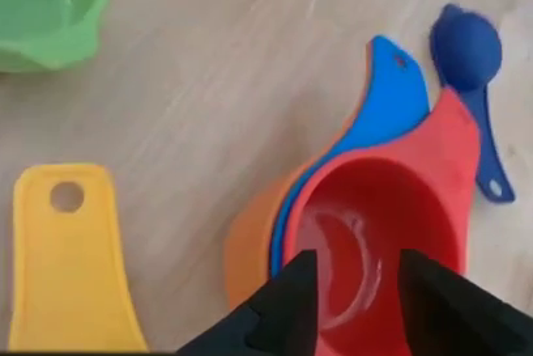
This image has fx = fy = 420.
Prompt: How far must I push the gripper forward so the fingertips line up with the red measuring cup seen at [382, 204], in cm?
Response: 6.3 cm.

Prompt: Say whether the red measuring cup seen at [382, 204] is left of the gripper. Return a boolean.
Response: False

